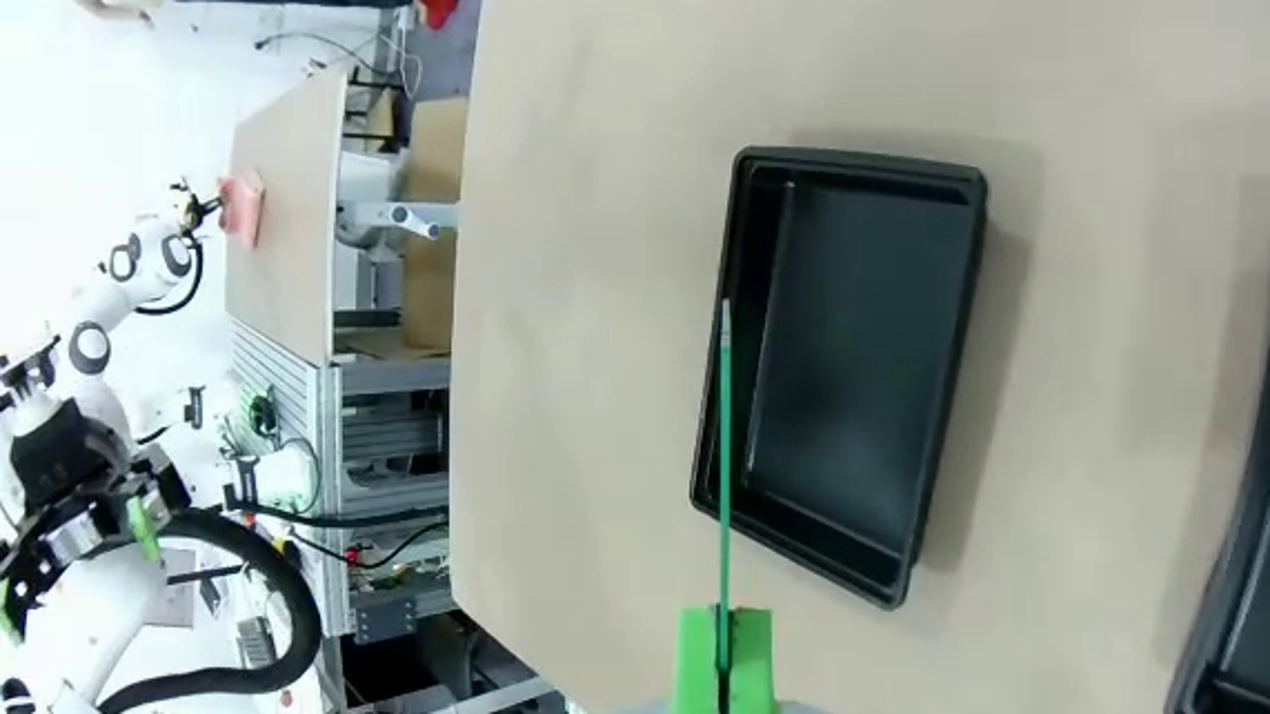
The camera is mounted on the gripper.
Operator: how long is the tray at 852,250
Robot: Roughly 18.9 cm.
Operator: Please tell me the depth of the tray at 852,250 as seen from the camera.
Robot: Roughly 36.7 cm.
